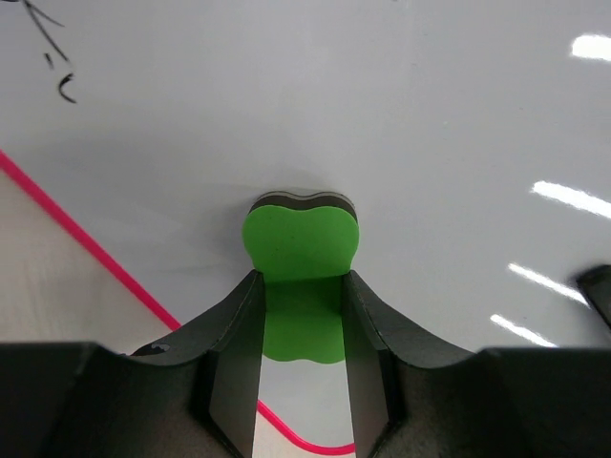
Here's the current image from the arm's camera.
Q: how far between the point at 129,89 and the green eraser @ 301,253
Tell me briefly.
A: Roughly 3 inches in a straight line.
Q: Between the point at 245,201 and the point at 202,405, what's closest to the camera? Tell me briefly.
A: The point at 202,405 is closer to the camera.
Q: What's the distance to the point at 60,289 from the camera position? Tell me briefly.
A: Approximately 6 inches.
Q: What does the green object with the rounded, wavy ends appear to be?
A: It appears to be a whiteboard eraser with a dark layer along its edge.
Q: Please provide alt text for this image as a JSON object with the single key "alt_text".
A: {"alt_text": "Black gripper fingers positioned around a green eraser-like object on a glossy white surface with a curved pink line."}
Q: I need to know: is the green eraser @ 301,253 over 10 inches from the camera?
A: No
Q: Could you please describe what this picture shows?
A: The picture shows two black gripper fingers at a green object with wavy ends on a shiny white surface, which also bears a curved pink line, some black marks and bright light reflections, with a dark object at the right edge.
